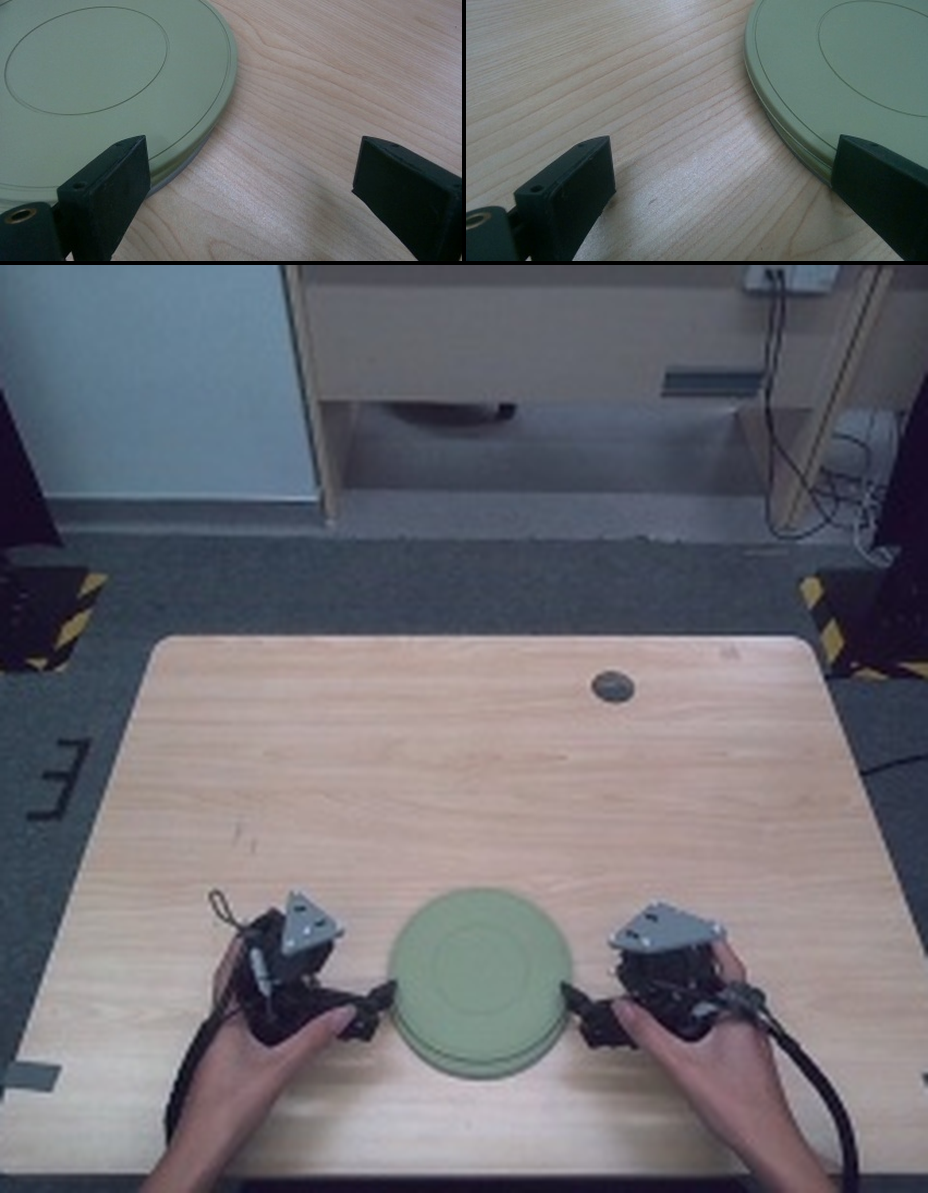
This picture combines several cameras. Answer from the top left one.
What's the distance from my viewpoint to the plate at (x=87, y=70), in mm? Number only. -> 113
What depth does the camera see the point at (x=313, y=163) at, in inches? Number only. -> 4.8
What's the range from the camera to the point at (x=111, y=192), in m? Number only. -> 0.065
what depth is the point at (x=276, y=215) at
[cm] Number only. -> 10.8
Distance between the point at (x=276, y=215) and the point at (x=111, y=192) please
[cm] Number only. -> 7.2
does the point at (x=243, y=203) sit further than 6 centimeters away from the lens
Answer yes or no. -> yes
